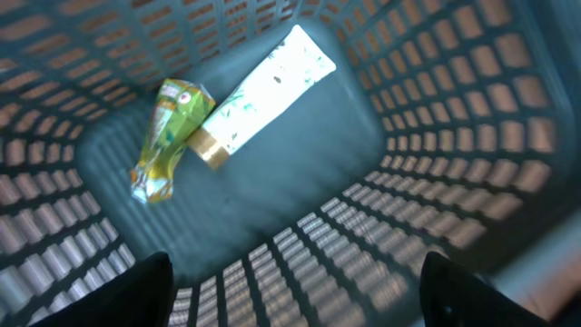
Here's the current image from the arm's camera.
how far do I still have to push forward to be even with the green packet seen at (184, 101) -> ~9.5 in
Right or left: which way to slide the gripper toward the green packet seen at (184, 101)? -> left
